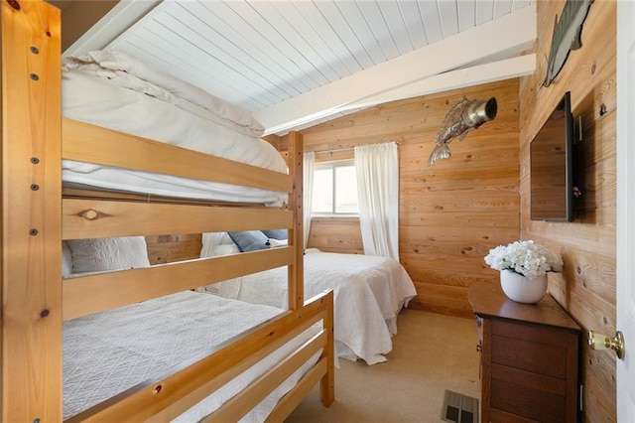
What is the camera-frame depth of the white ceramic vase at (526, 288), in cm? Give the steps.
Edge pixels: (500, 284), (547, 290)
Real span parallel to the image plane ≈ 25.1 cm
Span in the image = √((547 − 500)² + (290 − 284)²) = 47 px
Focal length ≈ 270 px
Depth = focal length × real span ÷ span in the image = 270 × 25.1 ÷ 47 = 144.2 cm
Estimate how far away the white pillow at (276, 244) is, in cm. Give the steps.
Edge pixels: (268, 242), (287, 242)
Real span parallel to the image plane ≈ 23.0 cm
Span in the image = 287 − 268 = 19 px
Depth = focal length × real span ÷ span in the image = 270 × 23.0 ÷ 19 = 326.8 cm
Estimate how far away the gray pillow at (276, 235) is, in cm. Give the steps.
Edge pixels: (261, 232), (288, 232)
Real span parallel to the image plane ≈ 35.9 cm
Span in the image = 288 − 261 = 27 px
Depth = focal length × real span ÷ span in the image = 270 × 35.9 ÷ 27 = 359.0 cm
